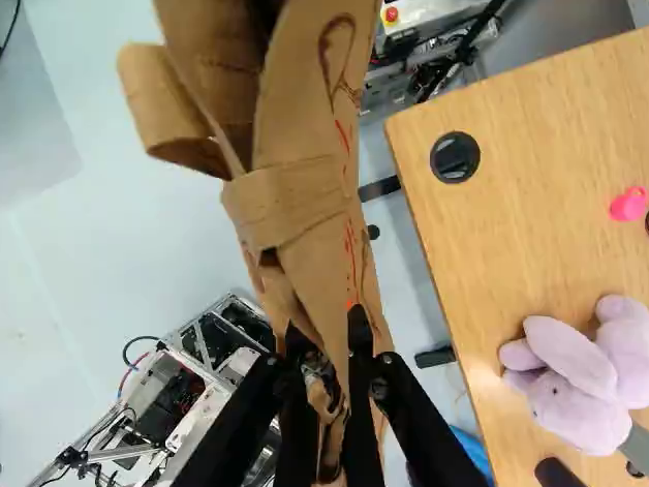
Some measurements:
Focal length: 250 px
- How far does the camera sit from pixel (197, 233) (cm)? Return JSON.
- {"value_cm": 117.4}
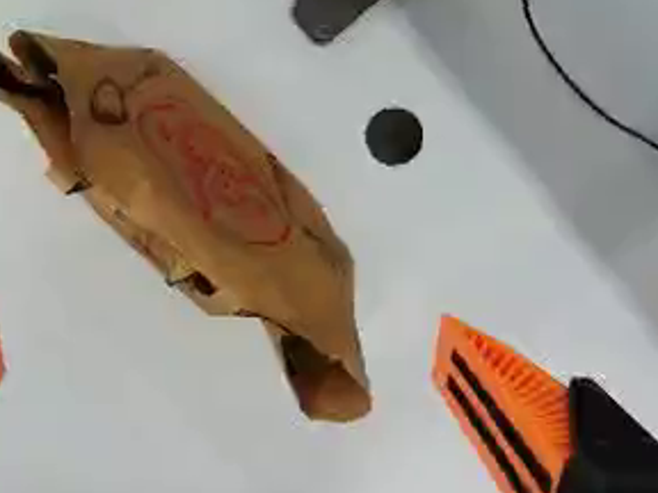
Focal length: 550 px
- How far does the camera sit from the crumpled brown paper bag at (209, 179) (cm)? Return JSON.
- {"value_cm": 46.0}
